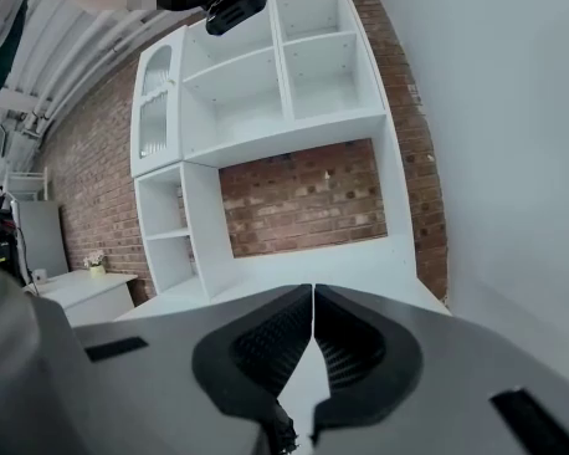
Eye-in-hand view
Checking the brick wall seen at <304, 197> against the white worktop seen at <396, 280>, the farther from the camera turns out to be the brick wall.
The estimated distance from the white worktop seen at <396, 280> to the brick wall seen at <304, 197> is 0.511 m.
The distance between the lens and the point at <485, 236> is 0.439 m.
From the viewpoint of this photo, the point at <405, 86> is 0.621 m away.
Measured from the camera, the farther of the point at <177, 216> and the point at <245, 105> is the point at <177, 216>.
The point at <485, 236> and the point at <405, 86> are 0.764 m apart.
In camera coordinates, the point at <343, 139> has a depth of 0.652 m.
